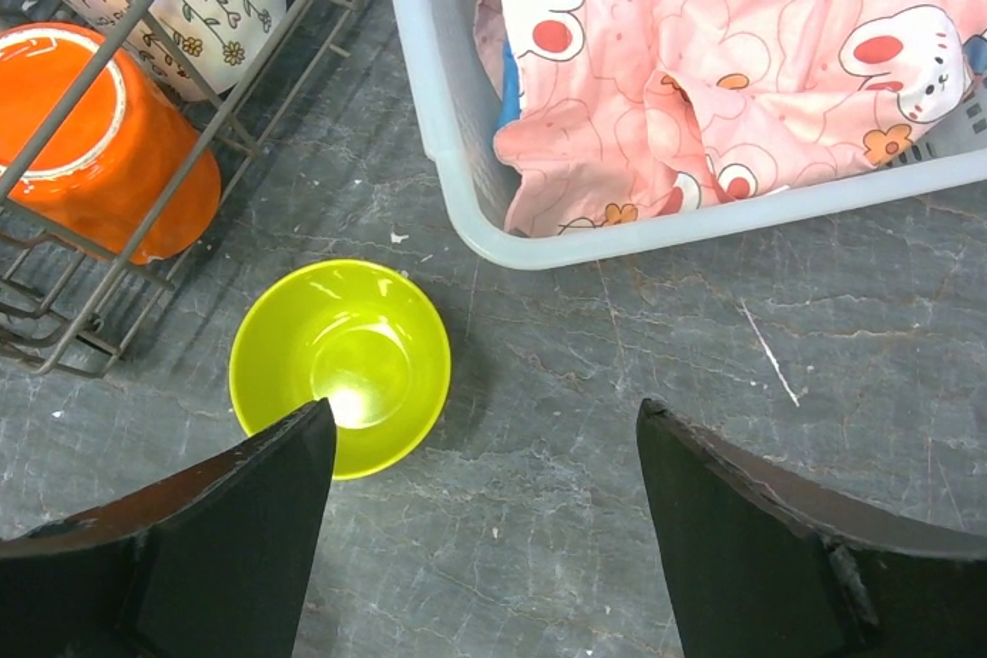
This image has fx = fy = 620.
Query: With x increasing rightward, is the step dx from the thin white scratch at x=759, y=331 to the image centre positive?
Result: No.
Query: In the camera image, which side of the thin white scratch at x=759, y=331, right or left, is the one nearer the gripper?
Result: Left.
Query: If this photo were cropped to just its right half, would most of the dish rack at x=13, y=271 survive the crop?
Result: No.
